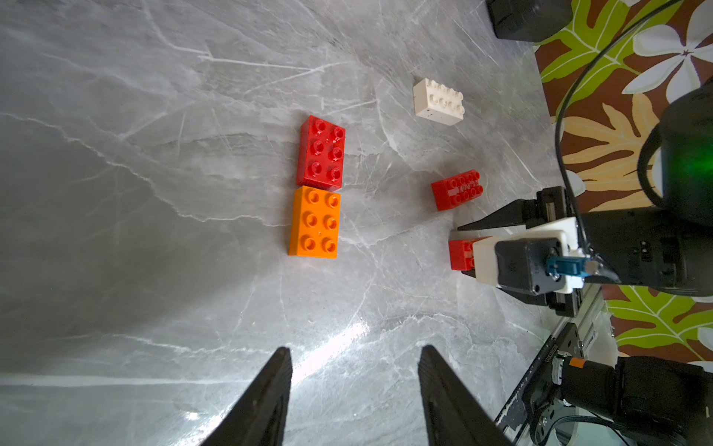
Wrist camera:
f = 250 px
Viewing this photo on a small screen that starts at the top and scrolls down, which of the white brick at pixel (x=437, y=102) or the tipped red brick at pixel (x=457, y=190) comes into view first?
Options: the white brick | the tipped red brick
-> the white brick
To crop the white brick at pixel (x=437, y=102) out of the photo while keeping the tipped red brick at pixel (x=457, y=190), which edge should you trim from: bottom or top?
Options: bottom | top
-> top
